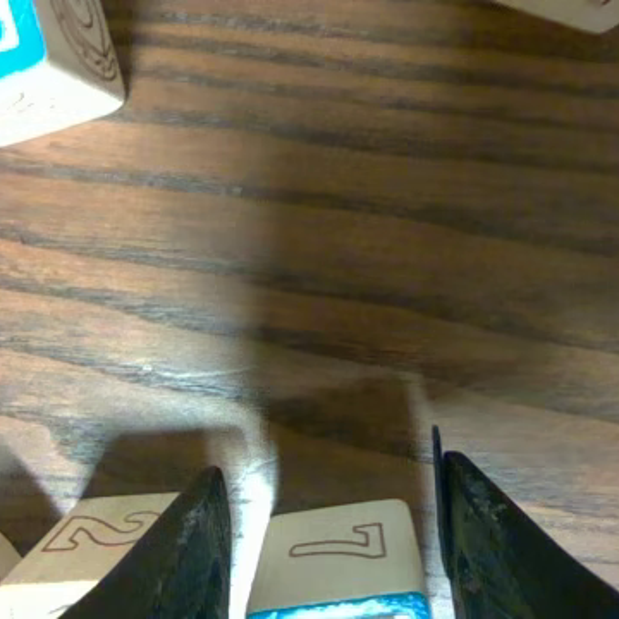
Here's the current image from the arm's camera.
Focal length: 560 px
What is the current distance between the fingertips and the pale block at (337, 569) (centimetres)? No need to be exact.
I'd put it at 1 cm.
